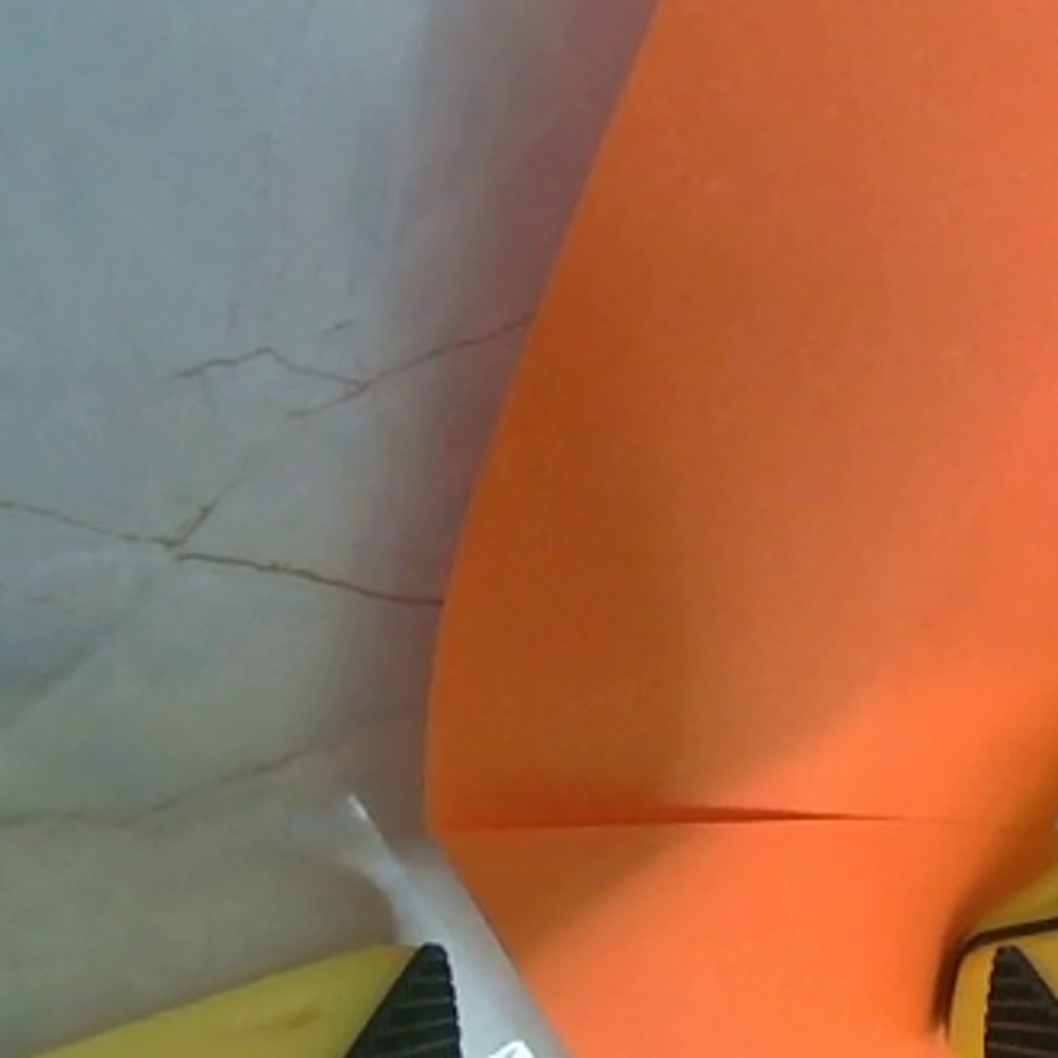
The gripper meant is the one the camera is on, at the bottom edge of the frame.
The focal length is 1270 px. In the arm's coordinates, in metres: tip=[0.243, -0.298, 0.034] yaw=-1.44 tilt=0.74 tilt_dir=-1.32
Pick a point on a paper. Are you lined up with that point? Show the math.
Paper: at (985, 303)
Going straight down, the gripper lands at: (598, 916)
Error right in the picture ≈ 0.041 m
Error up in the picture ≈ 0.045 m
Picture right, in the arm's axes = (cos(yaw), sin(yaw)) = (cos(-1.44), sin(-1.44)) = (0.130, -0.991)
Picture up, in the arm's axes = (-sin(yaw), cos(yaw)) = (0.991, 0.130)
Move = error right · picture right + error up · picture up = 0.041 · (0.130, -0.991) + 0.045 · (0.991, 0.130) = (0.050, -0.035) m
Goal = tip + move = (0.243, -0.298) + (0.050, -0.035) = (0.293, -0.333) m
Length of the move = √(0.050² + (-0.035)²) = 0.061 m
Lined up (within 0.02 m)? 0.061 ≥ 0.02, so no
